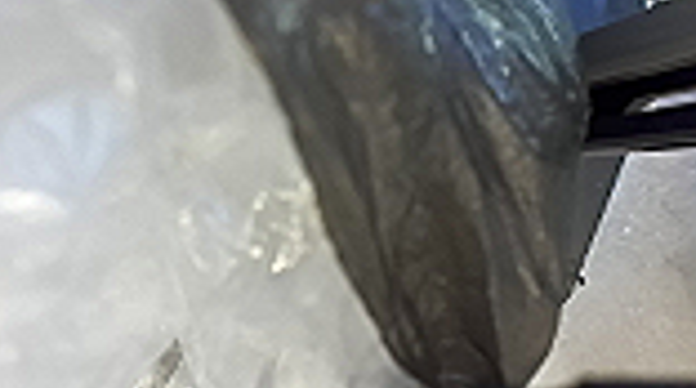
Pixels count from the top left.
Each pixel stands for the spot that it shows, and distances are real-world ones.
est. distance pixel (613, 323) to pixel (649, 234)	266 millimeters
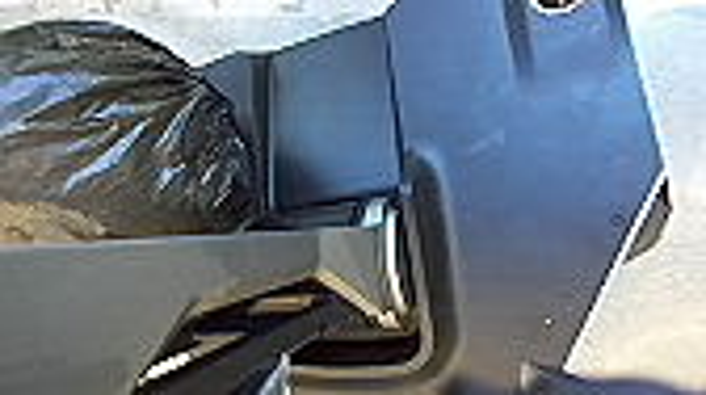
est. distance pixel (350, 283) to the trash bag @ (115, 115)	225 millimeters
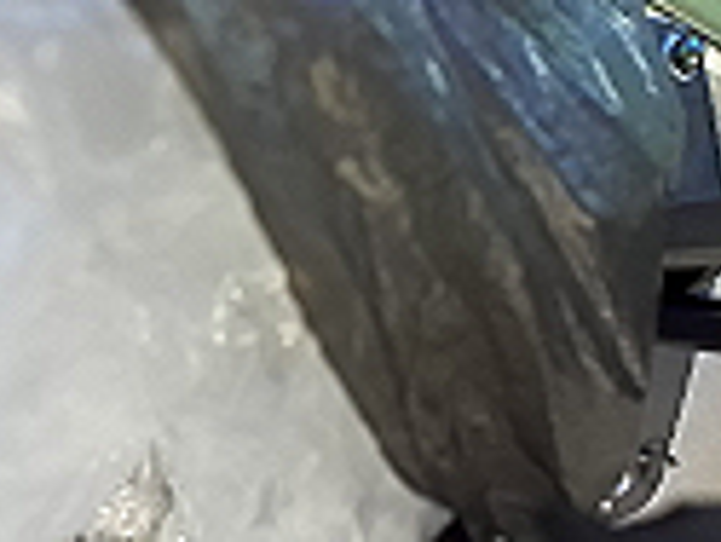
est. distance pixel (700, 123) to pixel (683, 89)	53 millimeters
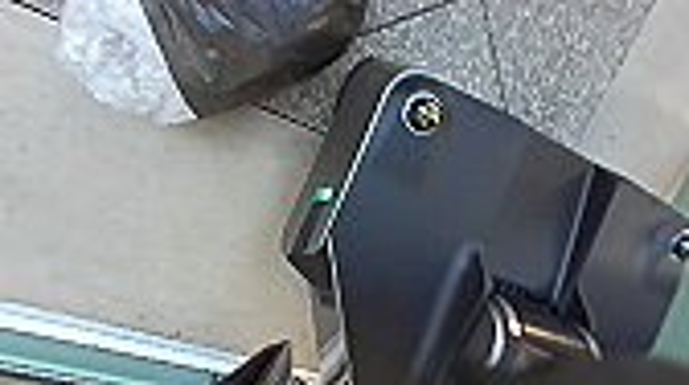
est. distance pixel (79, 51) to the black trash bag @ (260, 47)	304 millimeters
